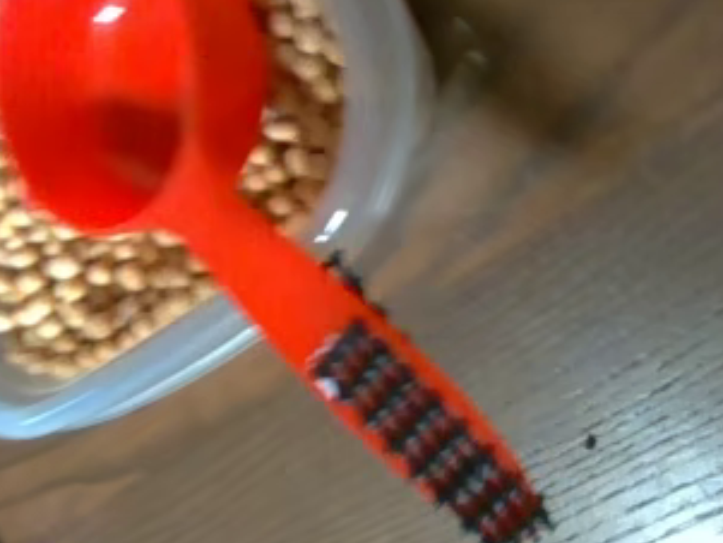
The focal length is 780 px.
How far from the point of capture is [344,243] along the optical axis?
15.1 cm

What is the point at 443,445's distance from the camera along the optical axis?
0.448 feet

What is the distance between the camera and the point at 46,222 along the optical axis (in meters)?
0.209

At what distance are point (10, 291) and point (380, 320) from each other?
4.76 inches

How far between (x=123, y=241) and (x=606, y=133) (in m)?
0.124

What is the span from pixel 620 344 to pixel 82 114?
5.56 inches

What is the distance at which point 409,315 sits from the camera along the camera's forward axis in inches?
8.86

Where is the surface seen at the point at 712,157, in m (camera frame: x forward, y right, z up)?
(0.180, 0.083, 0.027)

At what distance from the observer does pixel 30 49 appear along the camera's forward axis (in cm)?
17.9

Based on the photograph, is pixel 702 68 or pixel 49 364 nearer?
pixel 702 68

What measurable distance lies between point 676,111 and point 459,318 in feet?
0.257

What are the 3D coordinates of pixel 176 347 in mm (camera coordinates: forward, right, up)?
(175, -40, -17)

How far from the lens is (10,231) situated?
0.211 metres

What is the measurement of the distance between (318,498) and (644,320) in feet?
0.403

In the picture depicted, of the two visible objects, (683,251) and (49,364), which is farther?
(49,364)

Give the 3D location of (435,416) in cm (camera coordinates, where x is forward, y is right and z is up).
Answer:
(13.6, 1.3, -2.6)

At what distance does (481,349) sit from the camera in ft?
0.712

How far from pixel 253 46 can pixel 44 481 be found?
0.223 m

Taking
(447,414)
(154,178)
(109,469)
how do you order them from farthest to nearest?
1. (109,469)
2. (154,178)
3. (447,414)

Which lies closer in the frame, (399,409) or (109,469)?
(399,409)

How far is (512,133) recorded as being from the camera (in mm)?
200

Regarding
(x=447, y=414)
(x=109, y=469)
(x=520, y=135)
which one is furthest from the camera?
(x=109, y=469)

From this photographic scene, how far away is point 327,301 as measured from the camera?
0.468ft
